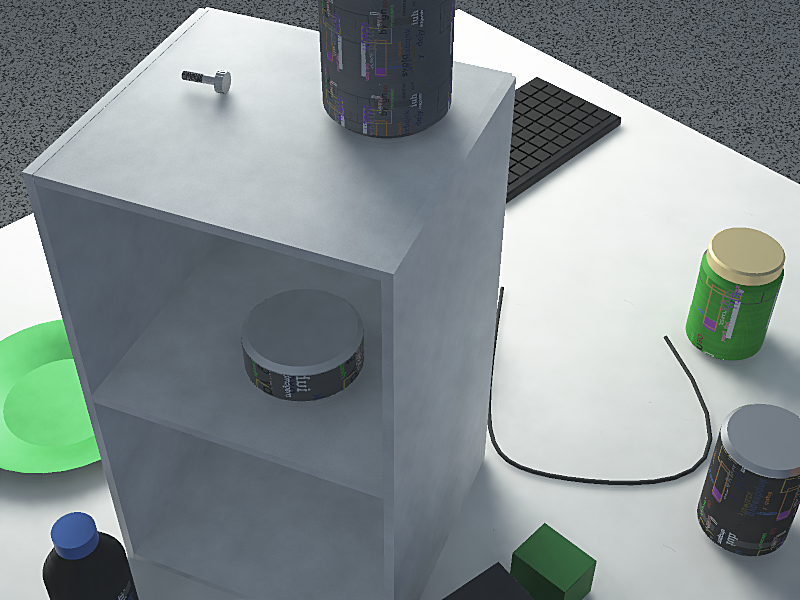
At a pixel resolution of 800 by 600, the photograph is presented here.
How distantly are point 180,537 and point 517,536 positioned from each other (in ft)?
0.904

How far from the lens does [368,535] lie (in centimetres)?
93.5

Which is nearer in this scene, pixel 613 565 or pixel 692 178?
pixel 613 565

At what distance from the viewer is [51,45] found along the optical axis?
3.050m

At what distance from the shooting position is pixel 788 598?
901 millimetres

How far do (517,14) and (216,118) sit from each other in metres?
2.601

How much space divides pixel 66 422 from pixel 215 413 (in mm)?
302

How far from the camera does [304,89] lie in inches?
28.74

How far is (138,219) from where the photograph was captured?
0.789 meters

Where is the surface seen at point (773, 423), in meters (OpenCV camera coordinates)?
(0.289, 0.096, 0.889)

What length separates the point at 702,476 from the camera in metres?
0.989

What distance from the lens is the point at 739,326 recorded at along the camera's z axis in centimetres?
105.2

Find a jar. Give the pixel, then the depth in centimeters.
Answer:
(735, 293), 102.7 centimeters

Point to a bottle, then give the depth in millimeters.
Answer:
(86, 563), 783 millimeters

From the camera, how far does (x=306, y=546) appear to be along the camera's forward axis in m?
0.927

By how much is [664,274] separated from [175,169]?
65.4 centimetres

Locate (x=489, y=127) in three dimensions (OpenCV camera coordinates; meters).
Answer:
(0.055, -0.107, 0.710)

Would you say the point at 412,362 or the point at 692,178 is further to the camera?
the point at 692,178

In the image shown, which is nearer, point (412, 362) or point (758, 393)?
point (412, 362)
